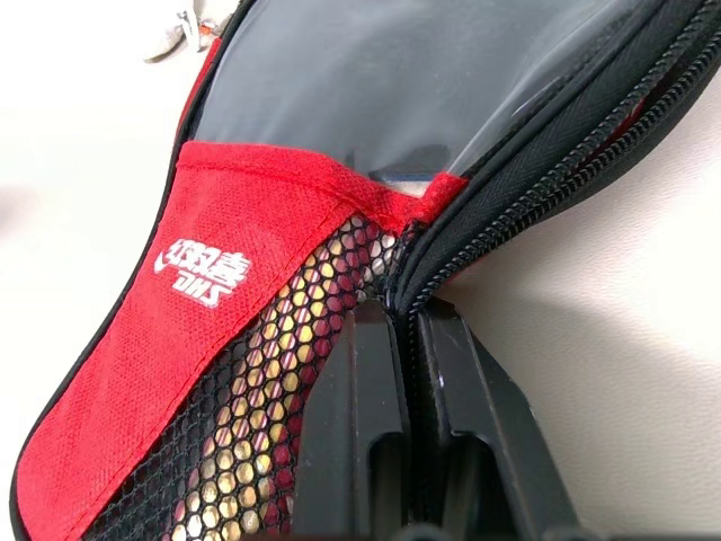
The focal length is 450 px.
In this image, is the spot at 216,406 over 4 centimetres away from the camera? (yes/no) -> Yes.
